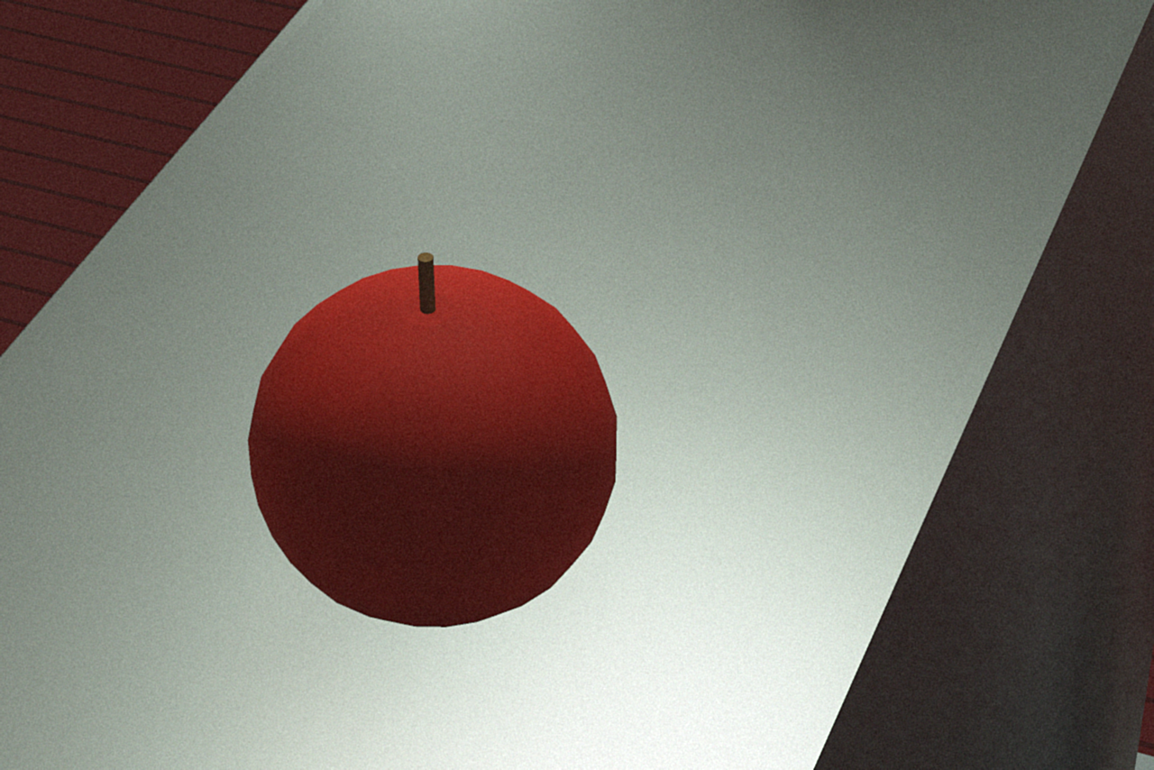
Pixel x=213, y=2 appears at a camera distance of 320.0cm.
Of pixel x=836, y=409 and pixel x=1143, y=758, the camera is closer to pixel x=836, y=409.
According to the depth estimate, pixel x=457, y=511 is 47.2cm from the camera.
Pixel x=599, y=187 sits 60.8cm from the camera.
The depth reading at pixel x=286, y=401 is 48.1cm.
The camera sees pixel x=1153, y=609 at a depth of 97.4cm.
